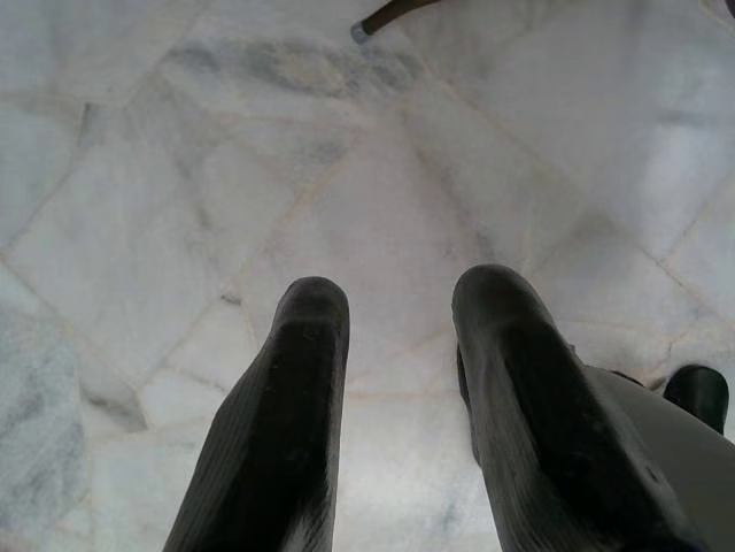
What's the camera's distance to point <85, 504> in cm? A rough figure will do. Answer: 69 cm.
What's the camera's distance to point <675, 120> in cm? A rough figure will do. Answer: 63 cm.
What's the camera's distance to point <511, 139> in cm? A rough figure will do. Answer: 64 cm.
What's the camera's distance to point <486, 258> in cm? A rough figure will do. Answer: 63 cm.
What's the camera's distance to point <210, 73> in cm? A rough figure will do. Answer: 71 cm.
What's the camera's distance to point <709, 112> in cm? A rough figure will do. Answer: 63 cm.
How far does point <431, 513> sit from point <709, 112> in cm? A rough figure will do. Answer: 66 cm.
